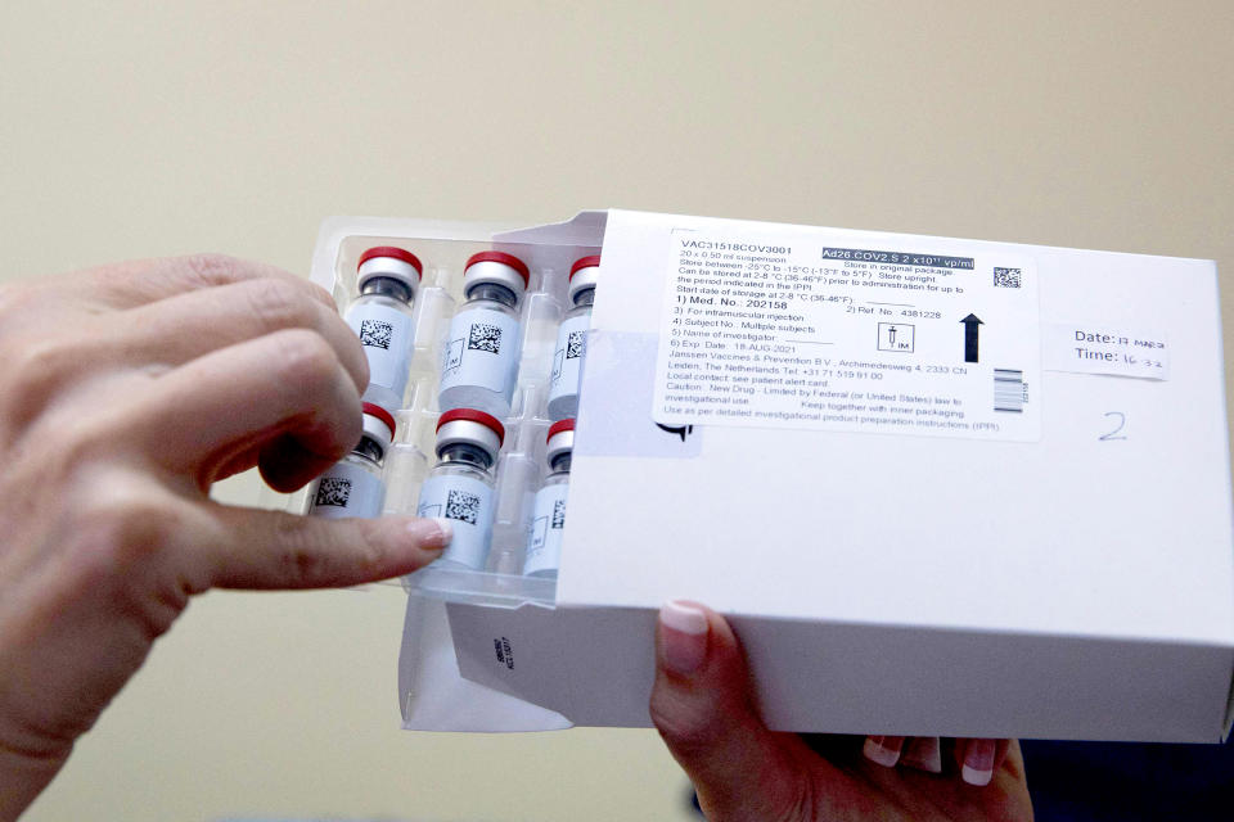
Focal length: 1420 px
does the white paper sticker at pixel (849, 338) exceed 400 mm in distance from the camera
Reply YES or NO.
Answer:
NO
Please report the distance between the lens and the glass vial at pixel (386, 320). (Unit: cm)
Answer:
29.5 cm, roughly.
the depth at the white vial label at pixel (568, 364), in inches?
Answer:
11.4 in or so.
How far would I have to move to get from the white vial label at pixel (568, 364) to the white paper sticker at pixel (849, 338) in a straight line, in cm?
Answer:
Around 5.7 cm.
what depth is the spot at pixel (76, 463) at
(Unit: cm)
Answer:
Its depth is about 23.3 cm.
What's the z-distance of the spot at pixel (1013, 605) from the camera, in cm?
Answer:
Roughly 26.0 cm.
